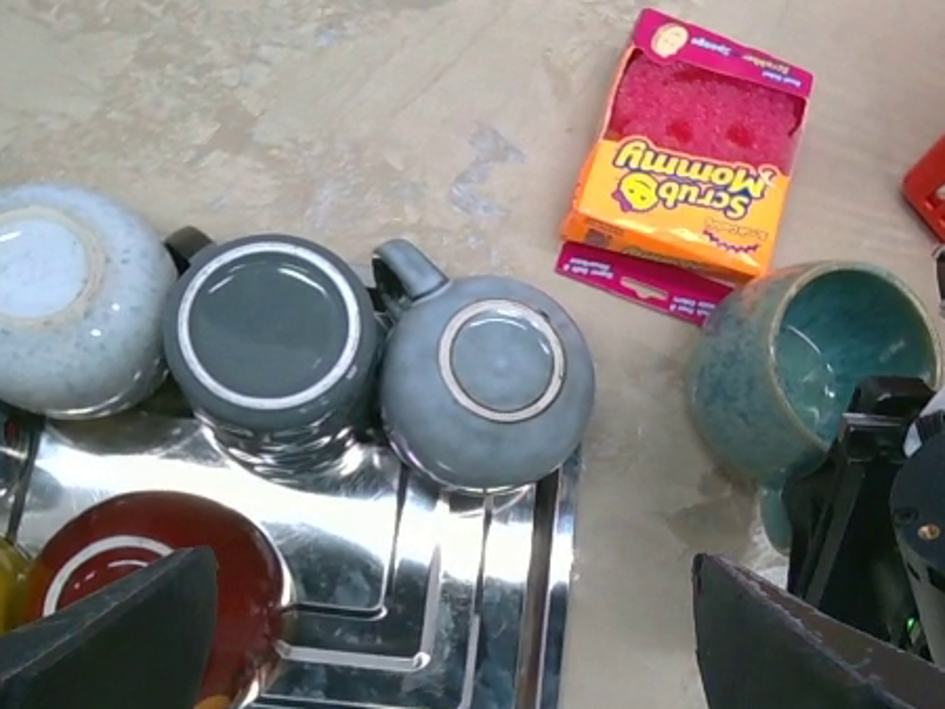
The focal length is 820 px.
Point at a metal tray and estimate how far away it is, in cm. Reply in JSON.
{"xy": [410, 697], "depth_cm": 38.8}
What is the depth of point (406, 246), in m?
0.370
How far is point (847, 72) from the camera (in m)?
0.511
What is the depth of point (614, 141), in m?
0.428
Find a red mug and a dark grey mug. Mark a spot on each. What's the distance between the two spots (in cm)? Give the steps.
Red mug: at (127, 533), depth ≈ 30.9 cm
Dark grey mug: at (269, 319), depth ≈ 32.5 cm
Difference across the image ≈ 9.7 cm
Depth difference = 32.5 - 30.9 = 1.6 cm
Straight-line distance = √(difference across the image² + depth difference²) = √(9.7² + 1.6²) = 9.8 cm
